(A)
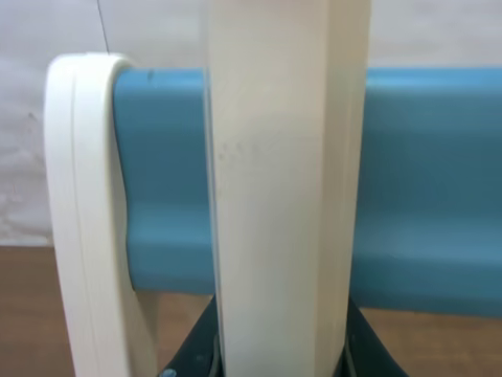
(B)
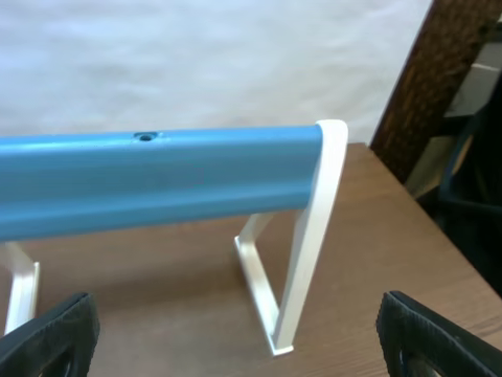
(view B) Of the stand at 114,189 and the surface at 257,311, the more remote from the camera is the surface at 257,311.
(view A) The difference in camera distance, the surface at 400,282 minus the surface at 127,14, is -26.9 centimetres.
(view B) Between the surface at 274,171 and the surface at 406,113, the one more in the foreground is the surface at 274,171.
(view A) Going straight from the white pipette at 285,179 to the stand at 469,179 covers 5.4 centimetres.
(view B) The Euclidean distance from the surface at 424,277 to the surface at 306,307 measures 20.8 centimetres.
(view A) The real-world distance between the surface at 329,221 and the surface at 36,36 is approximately 43.1 centimetres.
